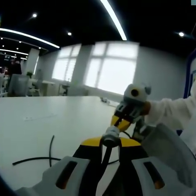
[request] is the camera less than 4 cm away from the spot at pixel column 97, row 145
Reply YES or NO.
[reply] NO
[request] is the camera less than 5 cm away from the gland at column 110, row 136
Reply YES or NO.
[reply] NO
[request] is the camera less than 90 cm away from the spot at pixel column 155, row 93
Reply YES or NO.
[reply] NO
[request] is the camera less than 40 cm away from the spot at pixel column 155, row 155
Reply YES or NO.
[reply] YES
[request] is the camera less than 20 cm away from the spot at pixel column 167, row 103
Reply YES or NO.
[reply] NO
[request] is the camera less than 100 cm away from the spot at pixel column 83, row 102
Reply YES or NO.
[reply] NO
